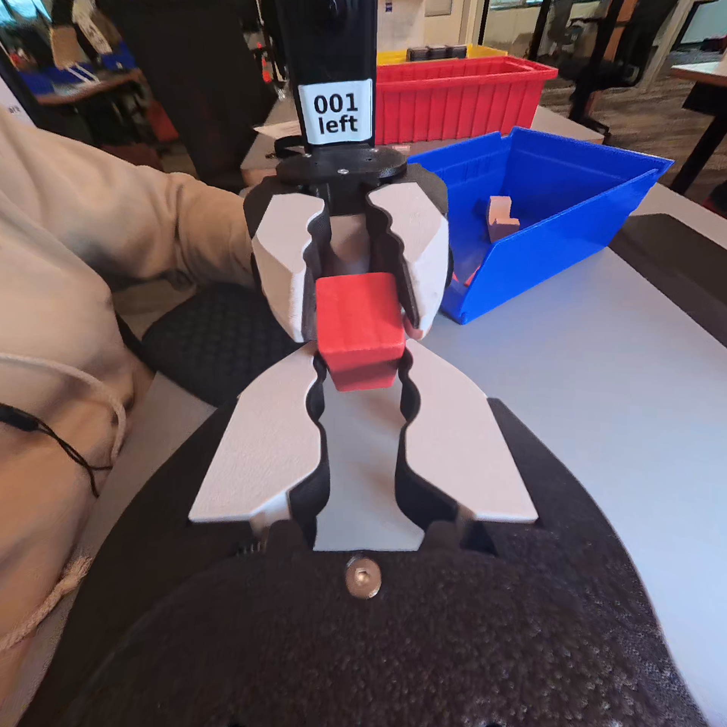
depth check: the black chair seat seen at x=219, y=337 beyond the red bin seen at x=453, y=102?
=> no
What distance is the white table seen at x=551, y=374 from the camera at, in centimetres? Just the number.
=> 28.3
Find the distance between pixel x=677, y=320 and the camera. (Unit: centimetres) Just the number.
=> 31.8
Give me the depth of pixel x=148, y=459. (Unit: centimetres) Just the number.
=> 24.9
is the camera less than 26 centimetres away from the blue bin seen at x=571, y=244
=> no
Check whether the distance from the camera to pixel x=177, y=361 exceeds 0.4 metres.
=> no
